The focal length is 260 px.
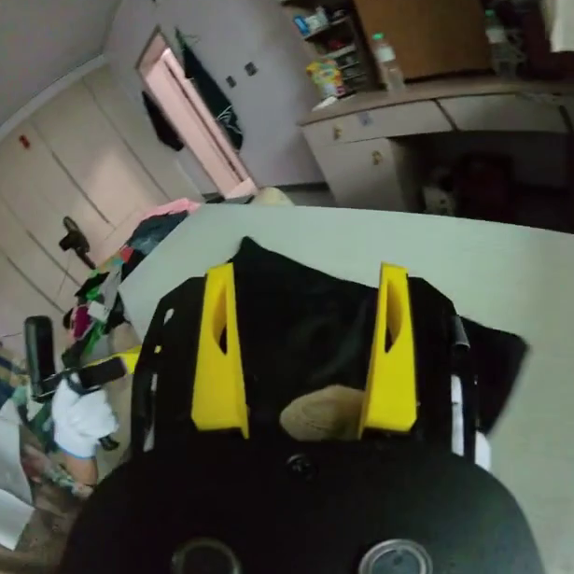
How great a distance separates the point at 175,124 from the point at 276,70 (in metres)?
1.645

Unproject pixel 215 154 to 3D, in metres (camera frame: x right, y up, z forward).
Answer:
(-0.918, 1.607, 2.919)

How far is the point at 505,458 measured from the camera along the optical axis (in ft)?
0.477

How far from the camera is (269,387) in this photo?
29.5cm

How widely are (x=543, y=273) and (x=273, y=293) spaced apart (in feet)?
1.218

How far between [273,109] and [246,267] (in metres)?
1.855

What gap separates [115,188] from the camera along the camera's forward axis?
2.795 meters

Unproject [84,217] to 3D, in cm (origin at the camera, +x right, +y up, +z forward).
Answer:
(-255.6, 79.0, 267.3)

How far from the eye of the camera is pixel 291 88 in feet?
4.997

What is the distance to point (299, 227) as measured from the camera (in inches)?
20.09

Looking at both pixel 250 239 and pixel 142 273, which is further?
pixel 142 273

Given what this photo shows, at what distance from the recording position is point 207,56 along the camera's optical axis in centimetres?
157.6

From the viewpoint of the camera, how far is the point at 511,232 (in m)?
0.264

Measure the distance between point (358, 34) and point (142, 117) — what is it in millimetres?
2974

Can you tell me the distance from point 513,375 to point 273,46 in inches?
80.63

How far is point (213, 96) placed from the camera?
73.69 inches

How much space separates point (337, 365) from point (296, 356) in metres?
0.055

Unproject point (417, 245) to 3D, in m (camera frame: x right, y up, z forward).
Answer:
(0.184, 0.056, 0.337)

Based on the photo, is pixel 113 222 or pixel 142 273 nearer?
pixel 142 273

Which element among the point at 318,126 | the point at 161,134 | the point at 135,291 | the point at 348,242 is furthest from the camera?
the point at 161,134

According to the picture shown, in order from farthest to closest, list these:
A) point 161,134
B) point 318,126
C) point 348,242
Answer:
point 161,134, point 318,126, point 348,242

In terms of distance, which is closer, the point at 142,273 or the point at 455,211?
the point at 142,273

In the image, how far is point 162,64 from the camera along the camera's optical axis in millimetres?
2088
